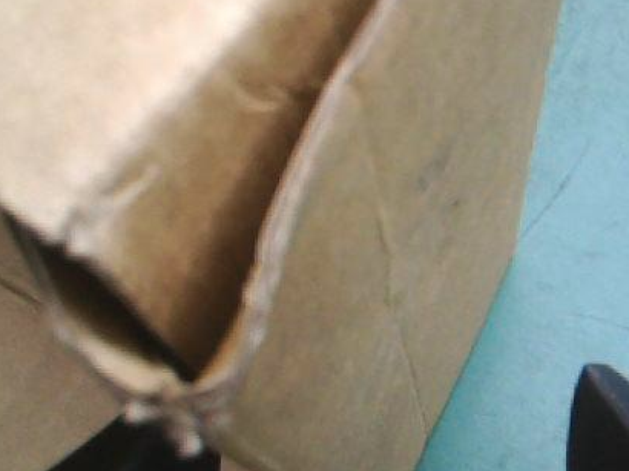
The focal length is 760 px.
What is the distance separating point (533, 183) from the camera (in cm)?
25.5

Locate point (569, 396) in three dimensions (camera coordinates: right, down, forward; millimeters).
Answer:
(78, 49, 228)

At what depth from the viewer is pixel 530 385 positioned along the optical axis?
0.757 ft

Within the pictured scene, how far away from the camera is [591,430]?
0.106 m

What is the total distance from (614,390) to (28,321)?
209 mm

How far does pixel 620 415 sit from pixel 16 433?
20.5cm

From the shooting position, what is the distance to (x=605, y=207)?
248mm

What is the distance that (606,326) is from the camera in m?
0.233

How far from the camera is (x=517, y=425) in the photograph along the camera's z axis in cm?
22.7

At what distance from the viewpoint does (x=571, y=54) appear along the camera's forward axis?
271 mm

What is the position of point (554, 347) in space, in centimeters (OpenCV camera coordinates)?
(7.5, 3.5, 23.4)

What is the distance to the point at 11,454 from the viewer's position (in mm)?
247

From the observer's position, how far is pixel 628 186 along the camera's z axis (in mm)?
249

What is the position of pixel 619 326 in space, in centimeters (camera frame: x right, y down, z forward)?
(9.6, 2.9, 23.3)

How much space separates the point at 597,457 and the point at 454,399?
0.427ft
